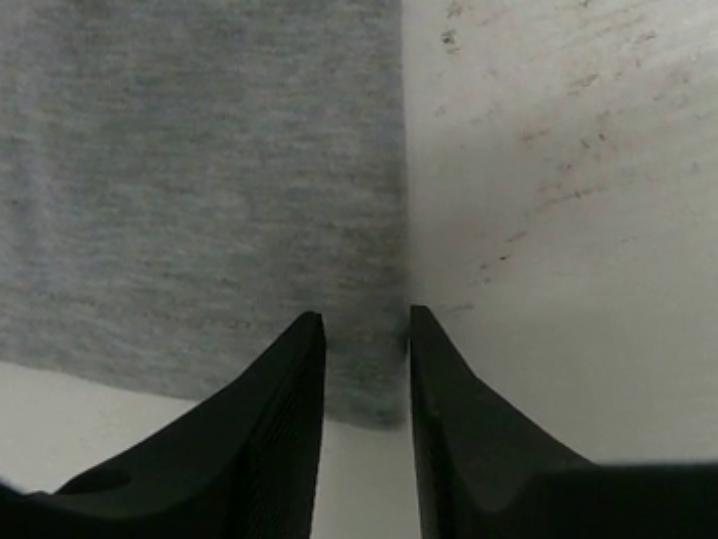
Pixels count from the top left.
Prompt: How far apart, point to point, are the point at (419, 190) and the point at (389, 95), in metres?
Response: 0.02 m

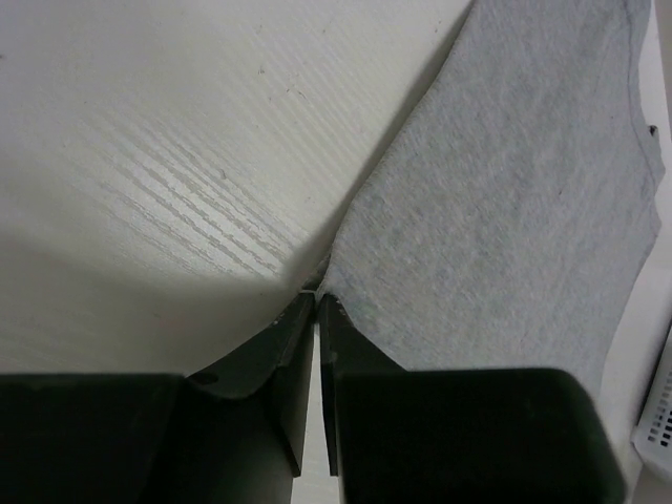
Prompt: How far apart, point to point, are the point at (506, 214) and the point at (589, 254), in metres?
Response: 0.16 m

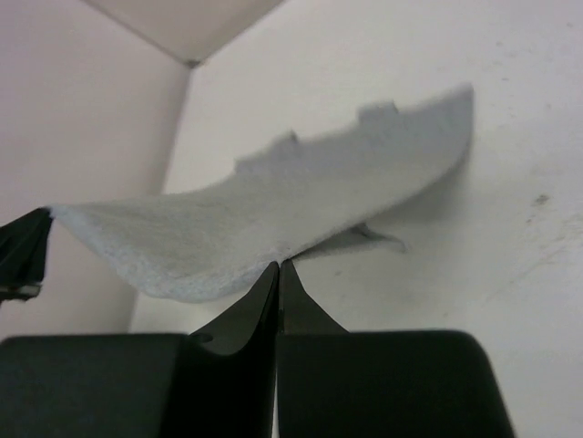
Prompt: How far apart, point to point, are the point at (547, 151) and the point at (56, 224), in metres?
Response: 0.81 m

